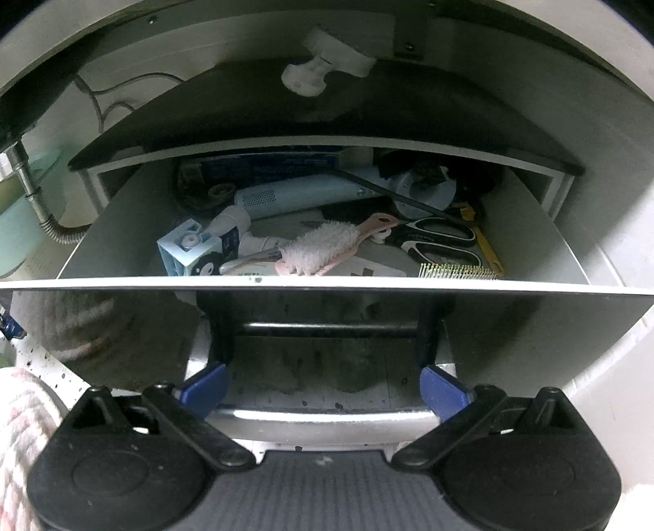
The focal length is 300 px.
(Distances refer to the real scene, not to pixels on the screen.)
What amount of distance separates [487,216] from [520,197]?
0.065 metres

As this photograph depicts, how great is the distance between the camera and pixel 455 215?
1.022 ft

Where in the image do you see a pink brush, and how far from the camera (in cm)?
[323, 247], 22.7 cm

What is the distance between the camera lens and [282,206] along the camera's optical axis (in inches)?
12.16

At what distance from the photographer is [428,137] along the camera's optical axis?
0.177m

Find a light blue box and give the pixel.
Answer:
[190, 253]

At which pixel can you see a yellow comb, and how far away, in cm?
(460, 271), 27.7 cm

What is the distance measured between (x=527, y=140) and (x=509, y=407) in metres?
0.237

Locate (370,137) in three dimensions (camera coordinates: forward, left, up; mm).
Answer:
(175, -30, 103)

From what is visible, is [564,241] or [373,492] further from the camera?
[564,241]

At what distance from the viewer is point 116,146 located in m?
0.188

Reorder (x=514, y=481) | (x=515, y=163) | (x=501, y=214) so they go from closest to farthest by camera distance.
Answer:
(x=514, y=481) < (x=515, y=163) < (x=501, y=214)

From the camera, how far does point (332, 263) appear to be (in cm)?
23.7

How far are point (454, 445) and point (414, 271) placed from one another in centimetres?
22.8

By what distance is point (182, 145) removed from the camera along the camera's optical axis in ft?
0.584

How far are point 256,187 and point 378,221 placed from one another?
134mm

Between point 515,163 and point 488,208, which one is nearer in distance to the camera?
point 515,163

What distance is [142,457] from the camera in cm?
5.0

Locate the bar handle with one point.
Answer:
(327, 415)

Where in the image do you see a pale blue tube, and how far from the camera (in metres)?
(303, 198), 0.309 metres

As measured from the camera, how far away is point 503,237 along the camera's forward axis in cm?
27.9

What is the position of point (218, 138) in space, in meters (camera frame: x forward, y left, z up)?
(0.177, 0.070, 0.107)
